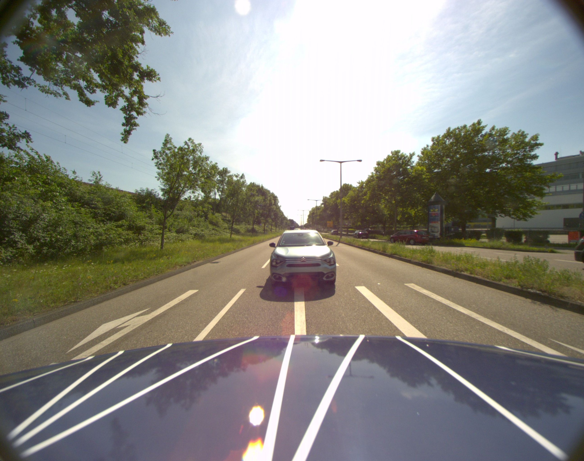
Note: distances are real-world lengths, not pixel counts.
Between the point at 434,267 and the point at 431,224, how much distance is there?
17479mm

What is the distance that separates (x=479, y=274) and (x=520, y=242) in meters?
25.9

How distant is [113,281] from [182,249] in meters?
9.66

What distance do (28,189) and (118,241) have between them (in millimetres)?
4289

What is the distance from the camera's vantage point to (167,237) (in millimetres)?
17319

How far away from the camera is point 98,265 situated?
29.2 ft

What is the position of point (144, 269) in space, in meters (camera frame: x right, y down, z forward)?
(-5.88, 1.44, 8.11)

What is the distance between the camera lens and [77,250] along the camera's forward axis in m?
10.2

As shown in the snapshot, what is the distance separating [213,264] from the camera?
1072 centimetres

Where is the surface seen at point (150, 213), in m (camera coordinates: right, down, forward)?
(-13.99, -1.91, 20.09)

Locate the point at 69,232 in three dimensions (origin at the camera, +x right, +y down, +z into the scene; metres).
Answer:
(-11.47, -0.02, 10.53)

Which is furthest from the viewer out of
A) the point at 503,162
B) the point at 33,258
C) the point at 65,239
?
the point at 503,162

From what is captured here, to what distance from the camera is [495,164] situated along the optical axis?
79.5 feet

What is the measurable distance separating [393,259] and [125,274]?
11.0 meters

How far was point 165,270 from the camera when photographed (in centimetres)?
791

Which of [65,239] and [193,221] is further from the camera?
[193,221]

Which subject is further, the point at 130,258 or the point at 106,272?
the point at 130,258

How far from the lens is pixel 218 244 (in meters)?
20.9

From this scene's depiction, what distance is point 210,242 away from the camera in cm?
2053

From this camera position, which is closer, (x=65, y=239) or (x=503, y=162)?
(x=65, y=239)

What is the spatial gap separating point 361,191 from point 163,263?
40.0 meters

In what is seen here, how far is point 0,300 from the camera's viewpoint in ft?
15.5

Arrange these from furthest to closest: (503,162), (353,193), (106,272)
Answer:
(353,193) > (503,162) > (106,272)
